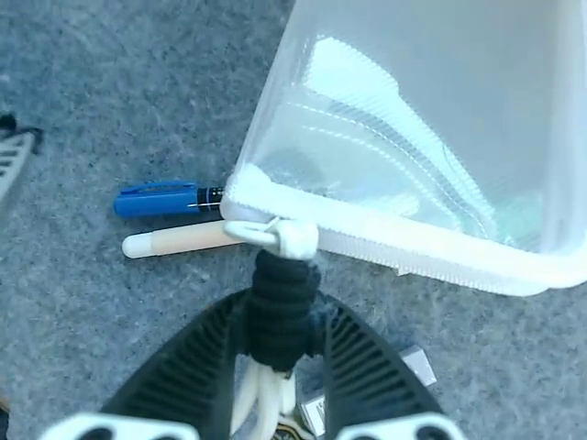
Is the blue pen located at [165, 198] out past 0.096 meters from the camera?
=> Yes.
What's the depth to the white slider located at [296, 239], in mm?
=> Approximately 115 millimeters.
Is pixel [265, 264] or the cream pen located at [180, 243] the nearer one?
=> Pixel [265, 264].
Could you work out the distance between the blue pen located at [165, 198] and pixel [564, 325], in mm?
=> Approximately 200 millimeters.
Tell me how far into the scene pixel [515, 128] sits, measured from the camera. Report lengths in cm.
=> Approximately 20.2 centimeters.
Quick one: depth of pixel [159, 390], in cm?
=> Approximately 8.4 centimeters.
